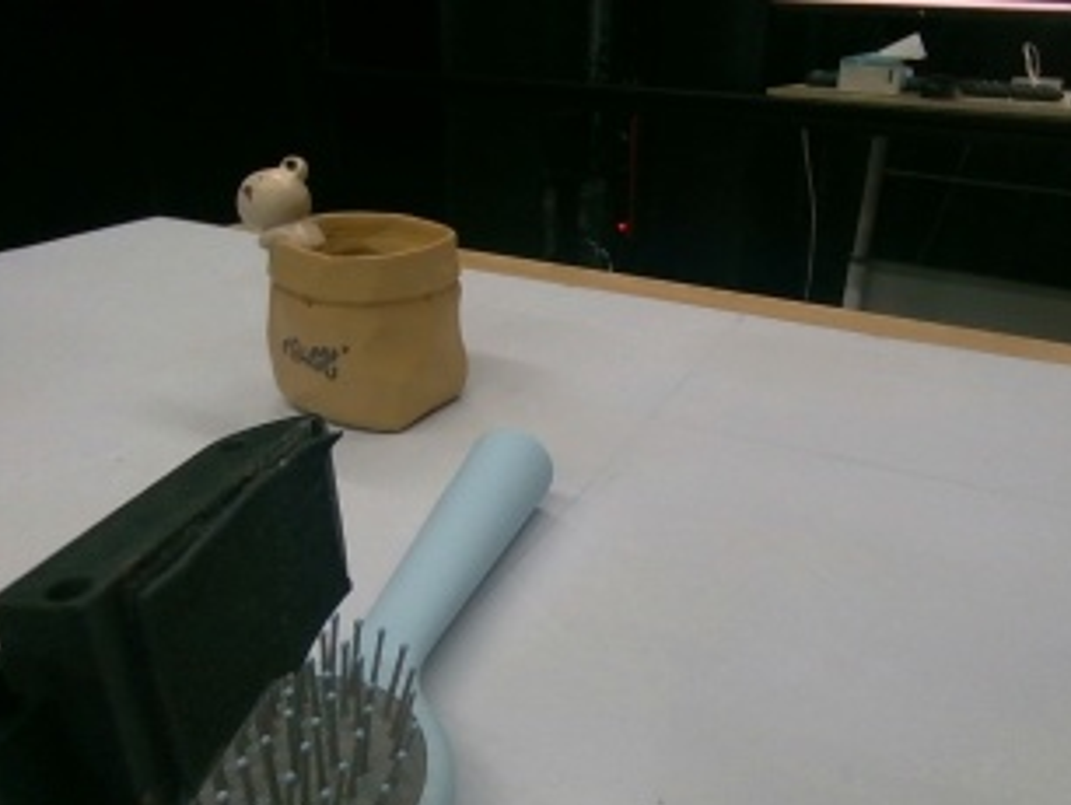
**Determine whether the pot is narrower than 200 millimeters. Answer yes or no.**
yes

**How far is the brush @ (439, 579) away from the pot @ (365, 323)? Give it in mm.**
~129 millimeters

**At what distance from the camera does the brush appear? Give it in mm.**
~209 millimeters

